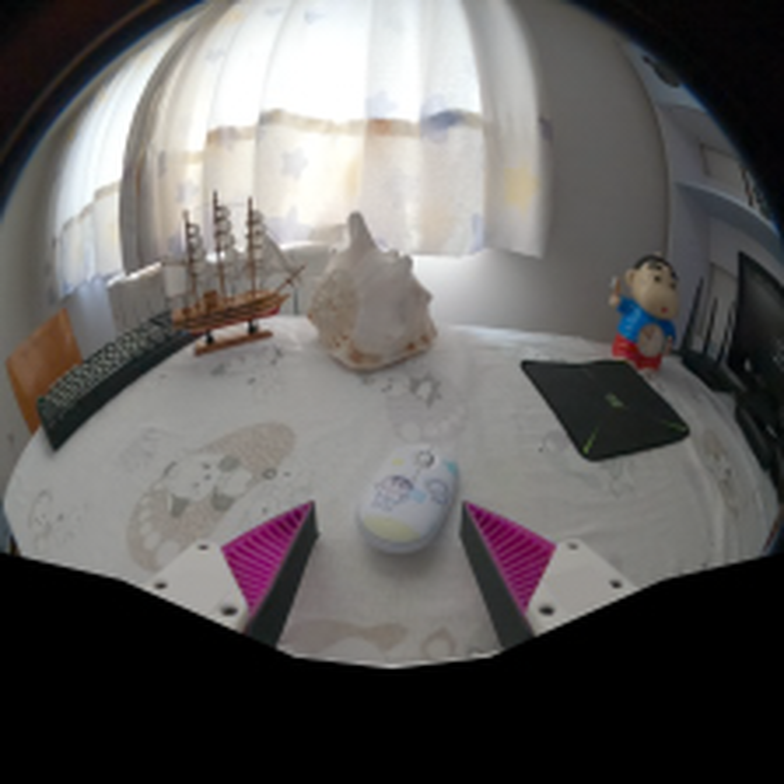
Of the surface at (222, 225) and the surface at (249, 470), the surface at (249, 470) is lower.
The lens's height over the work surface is 193 millimeters.
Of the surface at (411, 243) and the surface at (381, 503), the surface at (411, 243) is higher.
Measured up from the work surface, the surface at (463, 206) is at 215 millimeters.
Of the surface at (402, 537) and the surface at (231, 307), the surface at (231, 307) is higher.
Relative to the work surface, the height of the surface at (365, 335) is 42 millimeters.
